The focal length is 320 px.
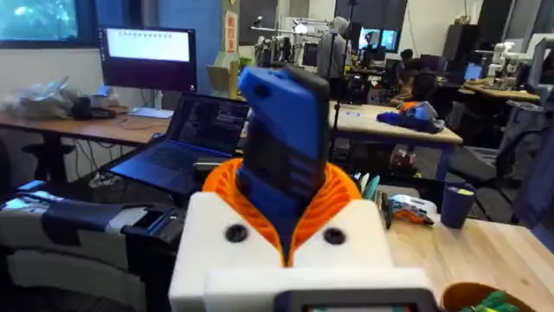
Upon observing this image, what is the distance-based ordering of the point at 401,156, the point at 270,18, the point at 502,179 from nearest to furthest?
the point at 502,179 < the point at 401,156 < the point at 270,18

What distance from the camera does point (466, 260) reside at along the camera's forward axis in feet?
2.27

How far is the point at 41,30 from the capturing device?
221.0 cm

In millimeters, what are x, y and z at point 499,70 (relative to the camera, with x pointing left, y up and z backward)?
(-3523, 1302, -5106)

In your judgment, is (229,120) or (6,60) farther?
(6,60)

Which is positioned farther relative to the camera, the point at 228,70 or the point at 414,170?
the point at 414,170

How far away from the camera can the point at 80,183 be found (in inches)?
95.10

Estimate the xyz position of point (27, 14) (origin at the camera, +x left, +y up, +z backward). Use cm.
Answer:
(169.5, 91.6, -211.5)

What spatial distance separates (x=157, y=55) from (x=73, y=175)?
1.21 m

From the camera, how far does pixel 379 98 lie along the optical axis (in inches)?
190.20

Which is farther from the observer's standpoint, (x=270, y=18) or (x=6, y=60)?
(x=270, y=18)

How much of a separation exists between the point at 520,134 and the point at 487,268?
2.30 m

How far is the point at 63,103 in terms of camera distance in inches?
68.24

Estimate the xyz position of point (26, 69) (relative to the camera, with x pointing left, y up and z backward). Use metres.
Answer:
(1.622, 0.520, -2.017)

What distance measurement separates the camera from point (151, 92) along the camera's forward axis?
2275 mm

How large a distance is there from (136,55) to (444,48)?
5976 millimetres

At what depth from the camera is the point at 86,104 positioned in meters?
1.83

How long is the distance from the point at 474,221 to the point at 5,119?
2.10 meters

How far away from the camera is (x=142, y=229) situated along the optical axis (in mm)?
359

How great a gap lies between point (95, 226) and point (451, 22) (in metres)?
7.01

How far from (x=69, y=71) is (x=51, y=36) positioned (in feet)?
0.85

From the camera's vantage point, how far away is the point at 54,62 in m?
2.23

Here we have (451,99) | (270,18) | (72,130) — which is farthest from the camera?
(270,18)
